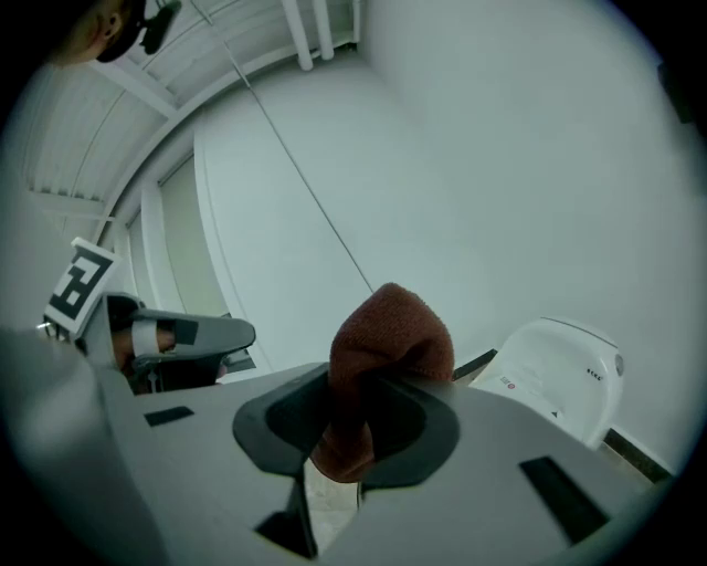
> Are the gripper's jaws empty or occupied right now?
They are occupied, with something pinched between them.
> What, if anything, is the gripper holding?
It is holding a reddish-brown cloth.
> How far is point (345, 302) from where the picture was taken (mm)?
923 mm
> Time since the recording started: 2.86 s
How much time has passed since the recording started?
2.86 seconds
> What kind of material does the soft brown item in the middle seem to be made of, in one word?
Fabric
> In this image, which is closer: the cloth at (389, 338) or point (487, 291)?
the cloth at (389, 338)
